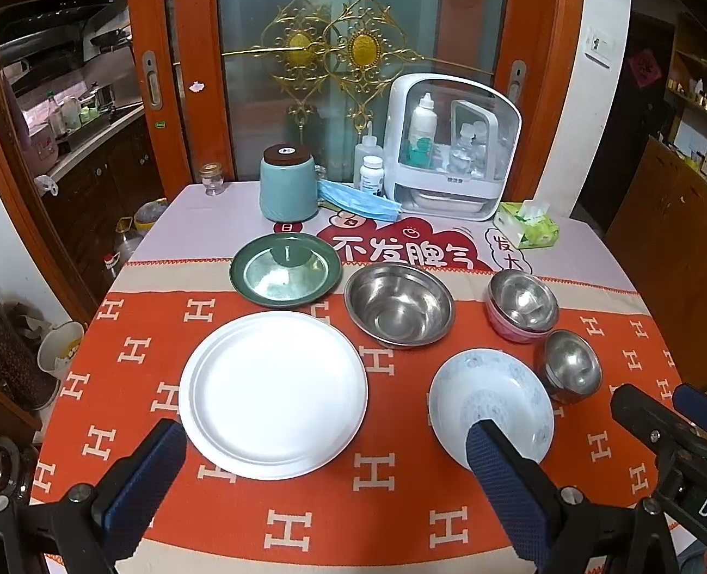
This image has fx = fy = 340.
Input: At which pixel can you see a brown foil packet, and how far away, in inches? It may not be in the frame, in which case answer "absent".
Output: absent
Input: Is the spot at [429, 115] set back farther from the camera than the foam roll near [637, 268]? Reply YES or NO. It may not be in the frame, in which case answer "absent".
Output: absent
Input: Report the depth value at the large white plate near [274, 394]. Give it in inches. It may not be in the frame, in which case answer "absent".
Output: about 15.2 inches
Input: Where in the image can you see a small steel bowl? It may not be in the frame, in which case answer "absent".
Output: [570, 365]
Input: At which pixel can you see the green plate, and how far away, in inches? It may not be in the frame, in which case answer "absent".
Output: [286, 277], 21.0 inches
